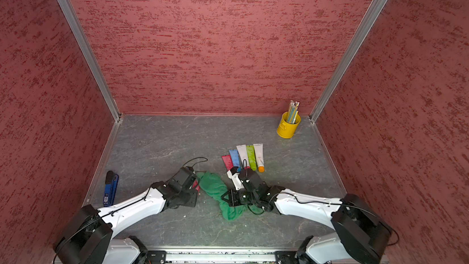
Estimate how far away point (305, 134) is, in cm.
115.7
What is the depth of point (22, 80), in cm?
62.5
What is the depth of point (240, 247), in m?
0.791
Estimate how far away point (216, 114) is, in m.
1.268
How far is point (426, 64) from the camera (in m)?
0.633
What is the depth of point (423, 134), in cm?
63.8
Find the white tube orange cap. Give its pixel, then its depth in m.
(258, 148), 1.078 m
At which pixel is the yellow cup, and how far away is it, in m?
(285, 129), 1.081 m
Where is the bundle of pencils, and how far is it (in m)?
(293, 110), 1.059 m
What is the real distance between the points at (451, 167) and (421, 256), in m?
0.302
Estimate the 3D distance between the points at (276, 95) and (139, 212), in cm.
93.6
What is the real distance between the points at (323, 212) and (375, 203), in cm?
52.2
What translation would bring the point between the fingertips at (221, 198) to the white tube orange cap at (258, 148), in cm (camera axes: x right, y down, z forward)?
20.9, -19.2, 21.6
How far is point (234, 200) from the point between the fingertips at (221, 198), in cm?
10.4
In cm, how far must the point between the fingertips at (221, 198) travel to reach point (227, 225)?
10.8
